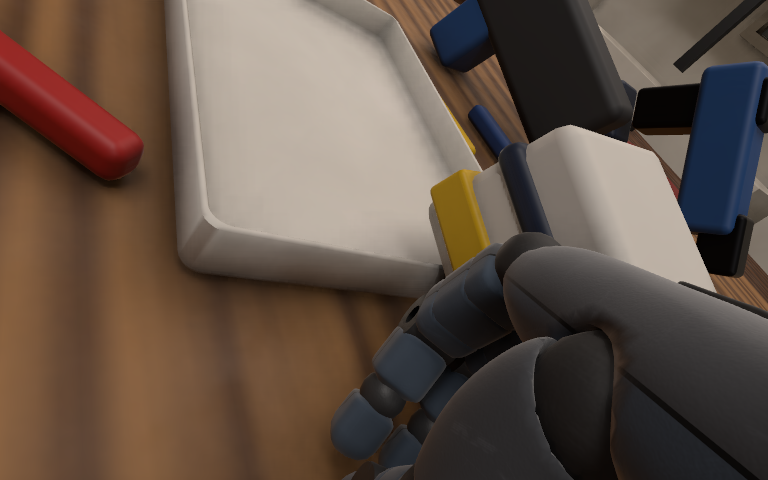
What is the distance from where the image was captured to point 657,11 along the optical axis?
286.9 cm

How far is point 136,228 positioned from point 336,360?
8.8 cm

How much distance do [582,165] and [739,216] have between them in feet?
1.843

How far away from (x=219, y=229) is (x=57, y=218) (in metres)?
0.053

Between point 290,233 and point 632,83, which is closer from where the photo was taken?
point 290,233

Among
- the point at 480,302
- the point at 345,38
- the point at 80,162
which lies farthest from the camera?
the point at 345,38

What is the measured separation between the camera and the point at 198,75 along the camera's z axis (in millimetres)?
246

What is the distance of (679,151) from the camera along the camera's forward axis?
6.655ft

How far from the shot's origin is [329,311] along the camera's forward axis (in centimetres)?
20.1

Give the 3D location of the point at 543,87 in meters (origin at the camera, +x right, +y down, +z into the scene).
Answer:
(0.152, -0.145, 0.455)

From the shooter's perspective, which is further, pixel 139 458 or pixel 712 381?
pixel 139 458

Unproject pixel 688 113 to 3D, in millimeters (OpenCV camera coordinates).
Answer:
(409, -170, 642)

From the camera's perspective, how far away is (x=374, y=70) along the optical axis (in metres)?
0.398

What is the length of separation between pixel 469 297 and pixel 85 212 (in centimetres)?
13.3

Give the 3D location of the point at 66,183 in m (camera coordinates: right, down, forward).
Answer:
(-0.110, -0.020, 0.166)

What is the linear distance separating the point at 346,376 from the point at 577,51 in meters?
0.384

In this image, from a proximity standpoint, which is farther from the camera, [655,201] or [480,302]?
[655,201]

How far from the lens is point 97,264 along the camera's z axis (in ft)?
0.506

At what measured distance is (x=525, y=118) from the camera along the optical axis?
471 millimetres

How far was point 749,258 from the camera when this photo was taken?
1.442 m

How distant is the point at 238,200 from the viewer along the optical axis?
0.677ft

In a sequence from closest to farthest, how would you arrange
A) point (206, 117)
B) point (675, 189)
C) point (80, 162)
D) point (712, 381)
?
point (712, 381) < point (80, 162) < point (206, 117) < point (675, 189)

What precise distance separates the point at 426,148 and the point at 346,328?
198mm
